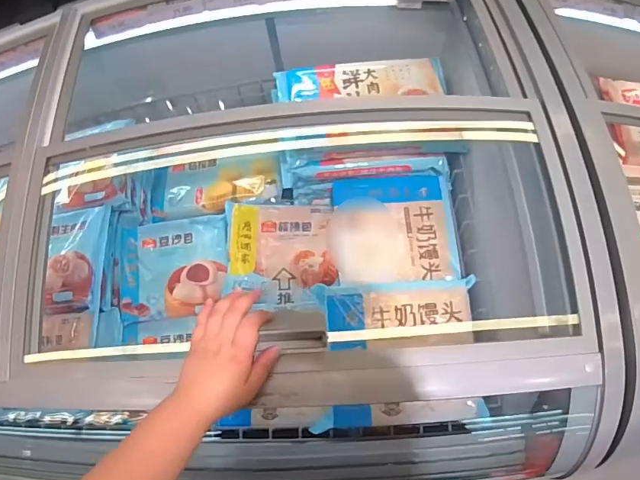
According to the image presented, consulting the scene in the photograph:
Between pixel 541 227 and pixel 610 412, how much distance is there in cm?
24.0

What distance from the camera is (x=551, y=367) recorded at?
17.84 inches

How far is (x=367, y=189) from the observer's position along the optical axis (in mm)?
847

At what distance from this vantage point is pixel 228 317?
45.2cm

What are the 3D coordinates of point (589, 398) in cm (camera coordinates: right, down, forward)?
(30.7, 15.7, 44.3)

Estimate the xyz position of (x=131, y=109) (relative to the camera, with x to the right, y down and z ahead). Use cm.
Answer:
(-38.6, -29.0, 91.8)

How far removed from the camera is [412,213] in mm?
819

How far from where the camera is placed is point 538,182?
56.3 centimetres

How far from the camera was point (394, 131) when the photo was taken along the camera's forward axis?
75.7cm

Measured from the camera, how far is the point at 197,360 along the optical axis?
17.02 inches

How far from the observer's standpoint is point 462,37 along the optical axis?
726mm

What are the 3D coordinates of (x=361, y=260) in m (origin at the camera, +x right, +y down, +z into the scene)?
(0.071, 0.034, 0.811)

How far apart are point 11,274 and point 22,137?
21.2 cm

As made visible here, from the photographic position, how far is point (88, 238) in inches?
31.02
